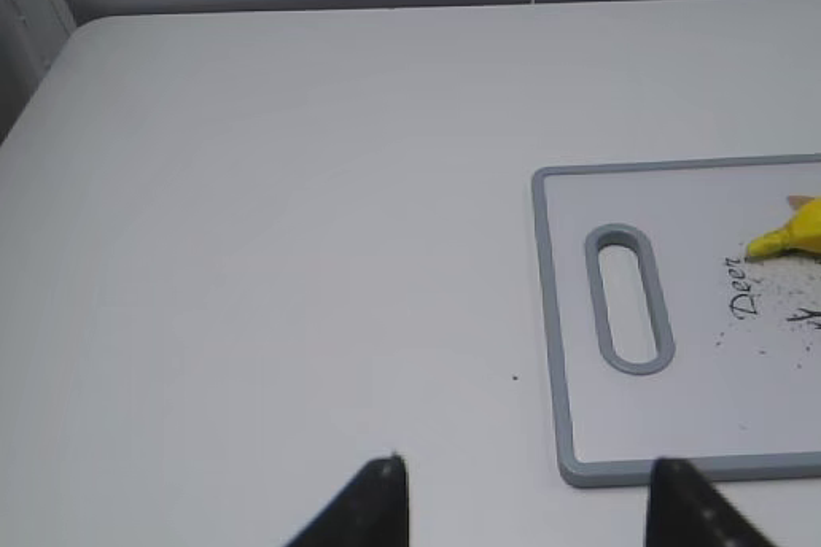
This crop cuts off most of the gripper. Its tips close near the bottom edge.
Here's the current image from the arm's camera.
Q1. Please tell me the depth of the board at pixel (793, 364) as seen from the camera. (Unit: centimetres)
A1. around 41.0 cm

Q2. Does the board lie left or right of the jaws?
A2. right

